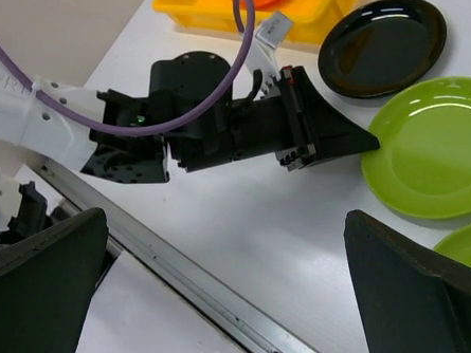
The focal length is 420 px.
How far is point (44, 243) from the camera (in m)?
0.105
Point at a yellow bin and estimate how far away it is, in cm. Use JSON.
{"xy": [192, 8], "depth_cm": 66.9}
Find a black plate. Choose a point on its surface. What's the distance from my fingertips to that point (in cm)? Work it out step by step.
Where the fingertips would meet: pixel (223, 217), depth ≈ 14.9 cm
Black plate: pixel (386, 42), depth ≈ 50.3 cm
Ahead = object depth − fingertip depth = 50.3 − 14.9 = 35.4 cm
Right of the fingertips ≈ 18.4 cm
Down from the fingertips ≈ -16.7 cm
Straight-line distance = √(ahead² + right² + down²) = √(35.4² + 18.4² + (-16.7)²) = 43.3 cm
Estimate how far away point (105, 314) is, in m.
0.538
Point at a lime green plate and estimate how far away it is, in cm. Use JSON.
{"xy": [453, 134], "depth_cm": 41.2}
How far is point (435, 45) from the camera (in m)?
0.455
